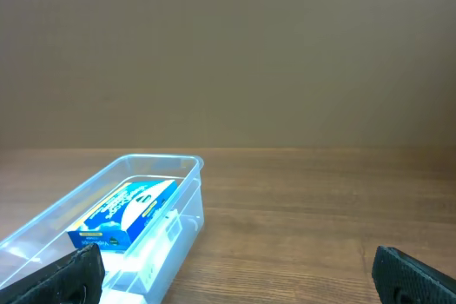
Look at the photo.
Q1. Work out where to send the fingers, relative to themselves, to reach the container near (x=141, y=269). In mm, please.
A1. Left 94 millimetres, down 126 millimetres, forward 113 millimetres

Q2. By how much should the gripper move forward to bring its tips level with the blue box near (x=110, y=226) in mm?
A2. Roughly 166 millimetres

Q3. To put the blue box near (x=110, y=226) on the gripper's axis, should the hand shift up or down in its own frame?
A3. Down

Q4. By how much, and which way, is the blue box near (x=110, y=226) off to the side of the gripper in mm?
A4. Left 144 millimetres

